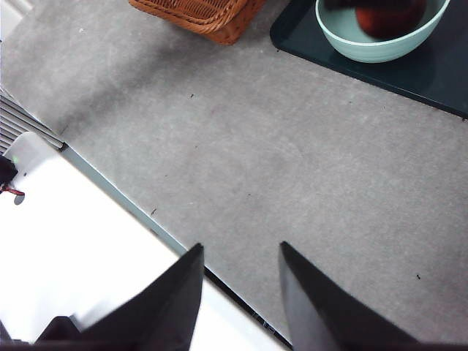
To avoid the teal bowl @ [340, 27], the gripper should sidestep left.
On the horizontal axis of the image, the dark tray @ [431, 74] is positioned relative to the gripper on the right.
